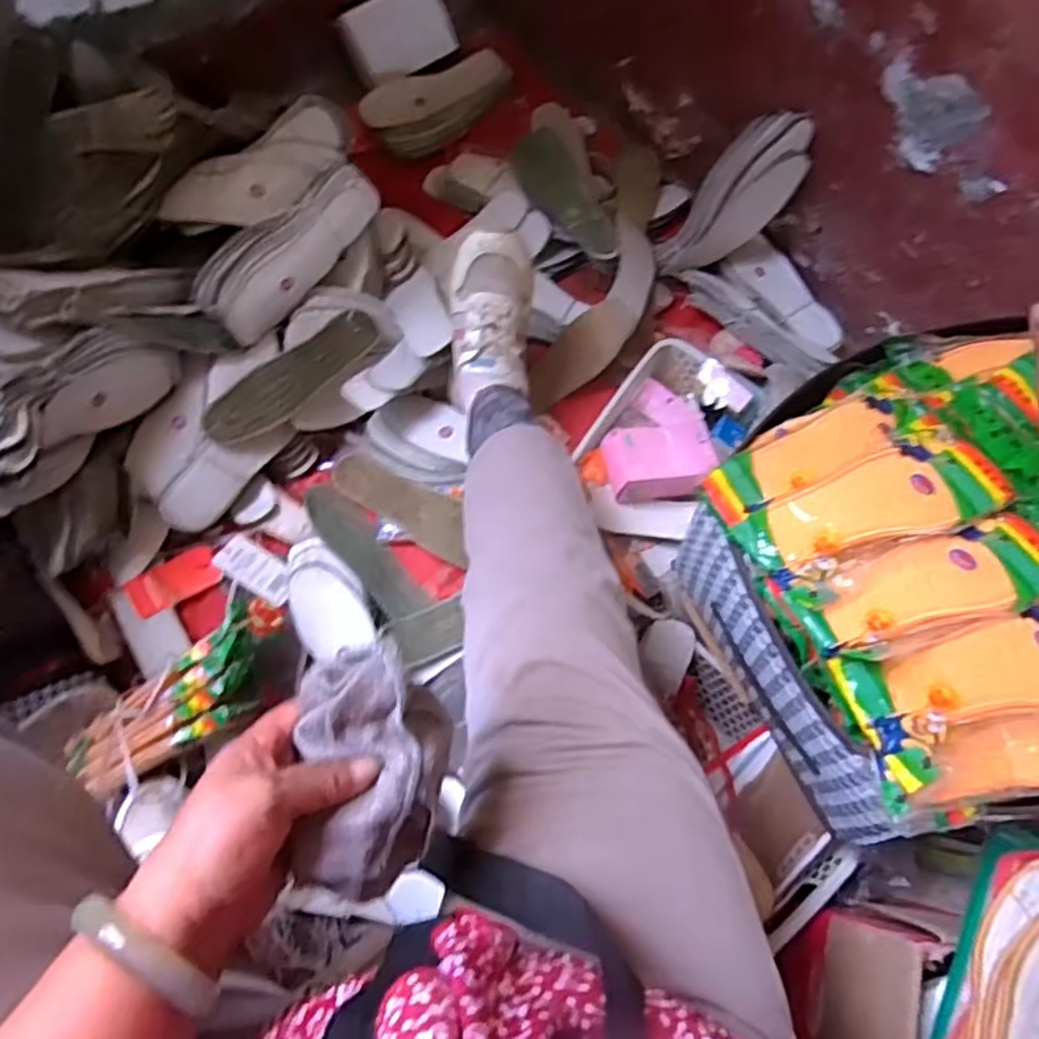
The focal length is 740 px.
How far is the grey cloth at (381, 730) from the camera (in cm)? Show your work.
Opposite edges: (383, 635), (351, 901)
Physical size ≈ 14.0 cm
Apparent size = √((383 − 351)² + (901 − 635)²) = 268 px
Depth = focal length × physical size / apparent size = 740 × 14.0 / 268 = 38.7 cm
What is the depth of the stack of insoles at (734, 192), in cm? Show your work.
Opposite edges: (805, 113), (676, 273)
Physical size ≈ 25.7 cm
Apparent size = √((805 − 676)² + (273 − 113)²) = 206 px
Depth = focal length × physical size / apparent size = 740 × 25.7 / 206 = 92.3 cm
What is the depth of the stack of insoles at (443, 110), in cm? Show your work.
Opposite edges: (361, 121), (511, 71)
Physical size ≈ 22.9 cm
Apparent size = √((511 − 361)² + (121 − 71)²) = 158 px
Depth = focal length × physical size / apparent size = 740 × 22.9 / 158 = 107.3 cm
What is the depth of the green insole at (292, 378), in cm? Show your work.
Opposite edges: (211, 439), (373, 318)
Physical size ≈ 22.8 cm
Apparent size = √((373 − 211)² + (439 − 318)²) = 202 px
Depth = focal length × physical size / apparent size = 740 × 22.8 / 202 = 83.5 cm
